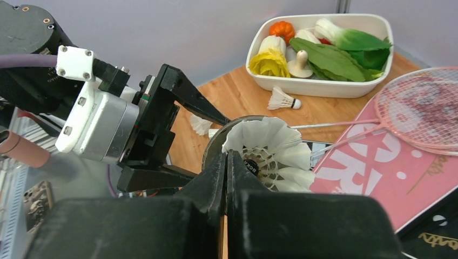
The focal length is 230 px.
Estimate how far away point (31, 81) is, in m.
0.182
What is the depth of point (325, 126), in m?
0.575
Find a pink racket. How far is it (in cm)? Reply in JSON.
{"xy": [417, 99], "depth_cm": 52.6}
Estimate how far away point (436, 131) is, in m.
0.471
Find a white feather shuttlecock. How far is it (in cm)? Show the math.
Position in the image: (266, 141)
Endpoints: (238, 123), (312, 182)
Size in the image = √((312 − 238)² + (182 − 123)²) = 95 px
Physical size ≈ 6.0 cm
Distance from the camera = focal length × physical size ÷ size in the image = 230 × 6.0 ÷ 95 = 14.5 cm
